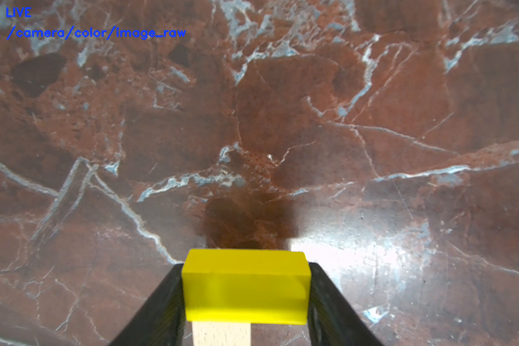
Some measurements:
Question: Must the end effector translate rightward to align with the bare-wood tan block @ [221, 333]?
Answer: No.

